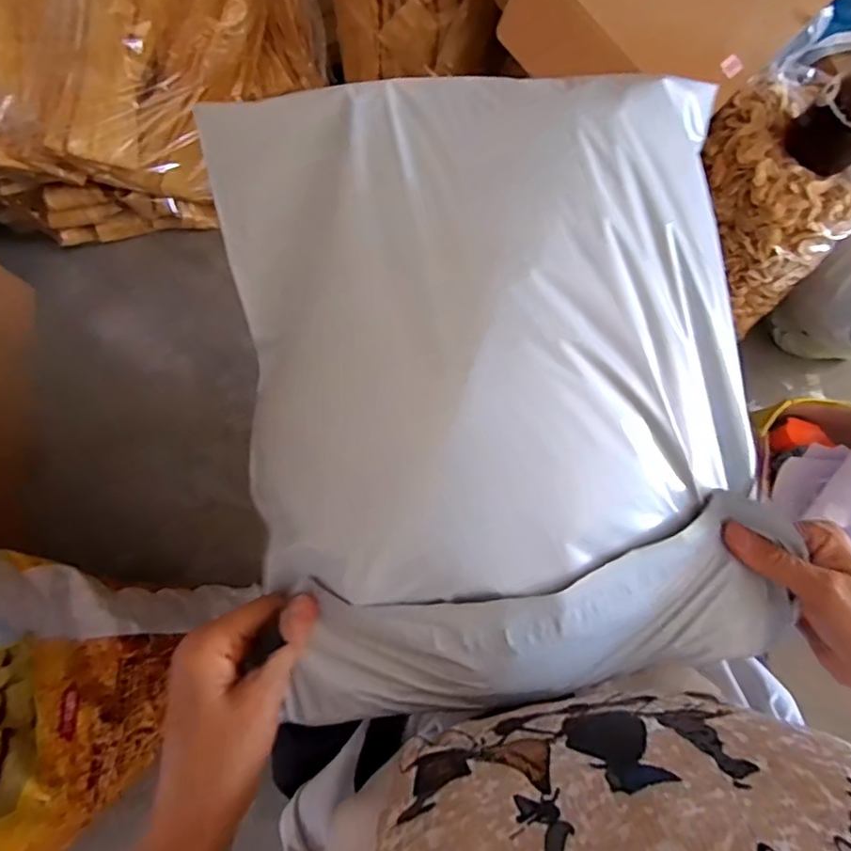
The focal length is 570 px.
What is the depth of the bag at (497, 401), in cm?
33.7
